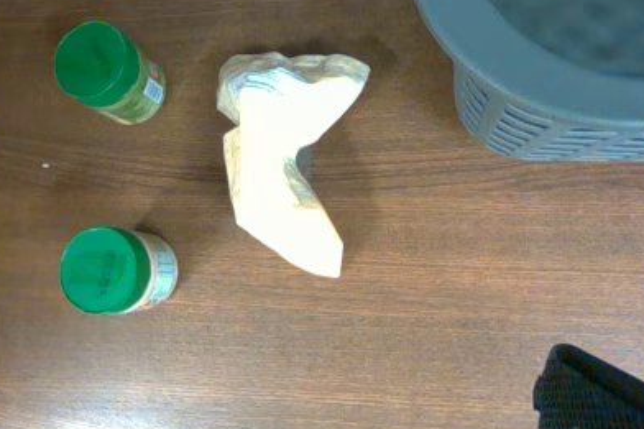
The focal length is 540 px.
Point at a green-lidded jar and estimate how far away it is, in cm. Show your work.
Position in the image: (109, 76)
Endpoints: (66, 35), (150, 115)
Apparent size = sqrt((150 - 66)**2 + (115 - 35)**2) = 116 px
Physical size ~ 9.6 cm
Distance from the camera = focal length * physical size / apparent size = 540 * 9.6 / 116 = 44.7 cm
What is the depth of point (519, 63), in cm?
18.1
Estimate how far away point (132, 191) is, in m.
0.495
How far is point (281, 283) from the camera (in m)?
0.451
